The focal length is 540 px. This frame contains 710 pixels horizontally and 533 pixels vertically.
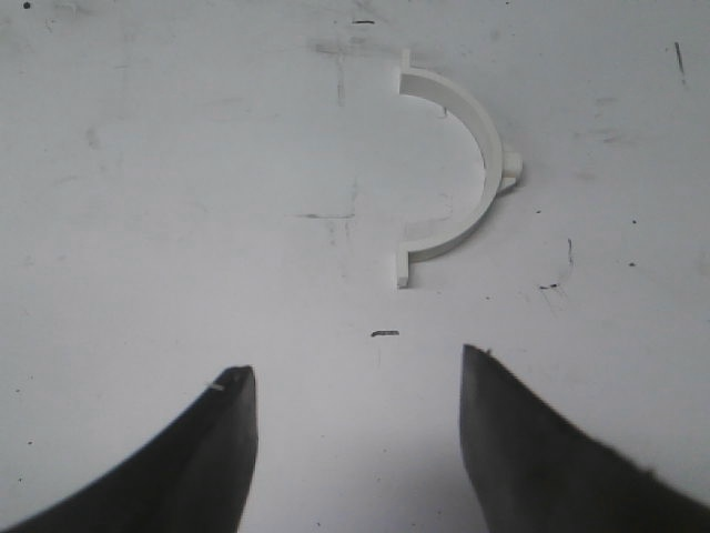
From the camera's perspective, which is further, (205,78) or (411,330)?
(205,78)

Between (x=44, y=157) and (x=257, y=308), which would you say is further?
(x=44, y=157)

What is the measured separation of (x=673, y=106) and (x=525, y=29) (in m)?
0.108

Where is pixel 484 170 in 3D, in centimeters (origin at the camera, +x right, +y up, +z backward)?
(8.2, 5.2, -34.1)

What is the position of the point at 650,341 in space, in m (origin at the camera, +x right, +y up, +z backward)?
(0.165, -0.048, -0.304)

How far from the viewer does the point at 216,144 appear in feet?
1.137

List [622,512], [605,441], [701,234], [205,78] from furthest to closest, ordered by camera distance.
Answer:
[205,78]
[701,234]
[605,441]
[622,512]

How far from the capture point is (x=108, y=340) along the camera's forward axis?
12.06 inches

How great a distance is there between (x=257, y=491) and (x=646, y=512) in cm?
25.1

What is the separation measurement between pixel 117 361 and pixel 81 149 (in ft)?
0.451

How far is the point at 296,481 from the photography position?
0.925ft

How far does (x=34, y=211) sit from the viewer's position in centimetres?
33.1

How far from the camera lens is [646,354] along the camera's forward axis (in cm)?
30.2

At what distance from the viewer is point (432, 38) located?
1.225 ft

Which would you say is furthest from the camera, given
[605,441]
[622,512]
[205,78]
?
[205,78]

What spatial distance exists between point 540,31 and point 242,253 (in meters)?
0.250

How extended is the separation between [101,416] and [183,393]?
44 millimetres

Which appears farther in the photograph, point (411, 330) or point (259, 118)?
point (259, 118)

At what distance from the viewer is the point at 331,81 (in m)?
0.362

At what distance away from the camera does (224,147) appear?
346 millimetres

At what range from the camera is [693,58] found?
1.199 feet

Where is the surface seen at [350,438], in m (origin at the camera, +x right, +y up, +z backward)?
(-0.001, -0.097, -0.289)

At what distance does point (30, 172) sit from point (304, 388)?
0.216m
